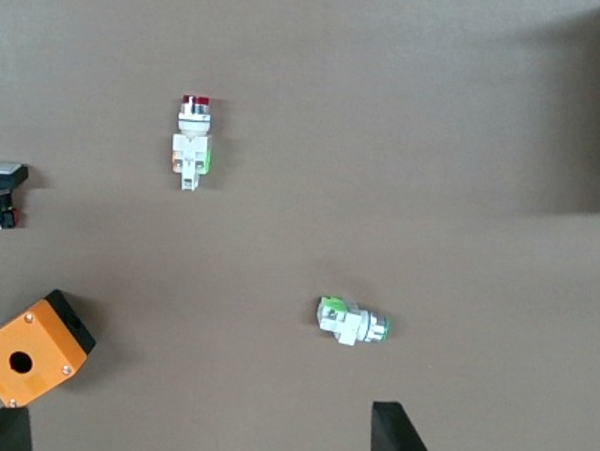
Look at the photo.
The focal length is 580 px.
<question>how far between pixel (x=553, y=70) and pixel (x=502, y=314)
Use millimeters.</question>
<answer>231 millimetres</answer>
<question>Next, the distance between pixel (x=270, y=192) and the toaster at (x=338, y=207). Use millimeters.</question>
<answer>I don't see the toaster anywhere in the frame.</answer>
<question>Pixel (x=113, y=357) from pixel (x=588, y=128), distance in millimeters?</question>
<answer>501 millimetres</answer>
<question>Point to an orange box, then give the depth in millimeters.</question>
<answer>(x=32, y=350), 502 millimetres</answer>
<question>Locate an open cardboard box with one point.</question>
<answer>I don't see an open cardboard box.</answer>
